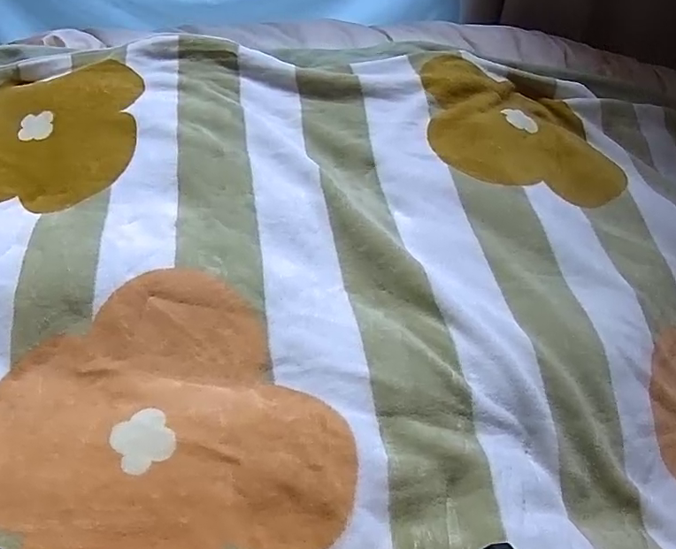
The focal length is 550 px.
3D distance between the point at (x=26, y=316) and the point at (x=502, y=397) ... 0.372 m.
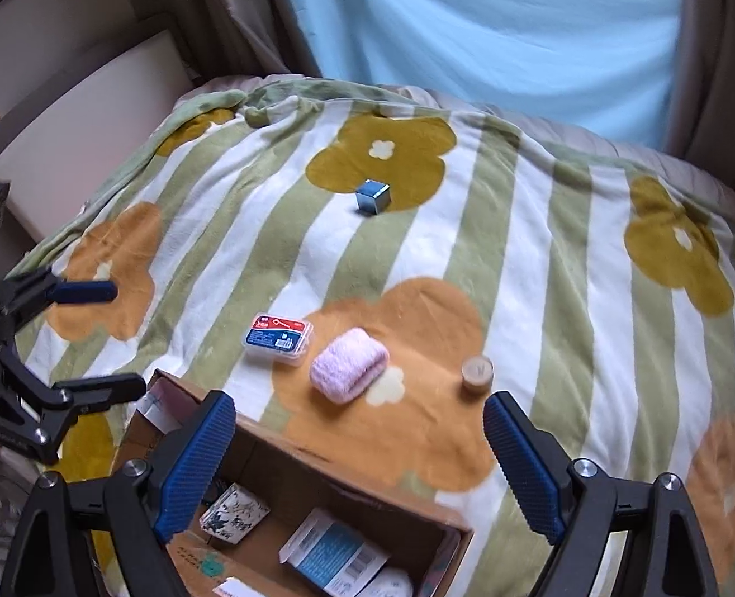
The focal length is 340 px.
3D distance between the pink towel roll at pixel (x=349, y=365) and the blue-and-white carton at pixel (x=331, y=557) ... 0.190 m.
